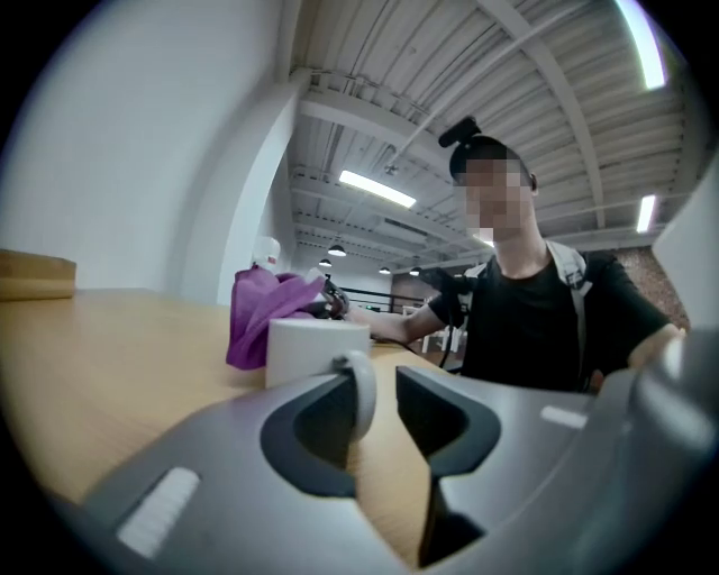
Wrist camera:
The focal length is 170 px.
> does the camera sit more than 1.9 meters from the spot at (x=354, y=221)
yep
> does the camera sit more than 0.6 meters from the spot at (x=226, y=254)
yep
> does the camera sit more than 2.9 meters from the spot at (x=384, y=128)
nope
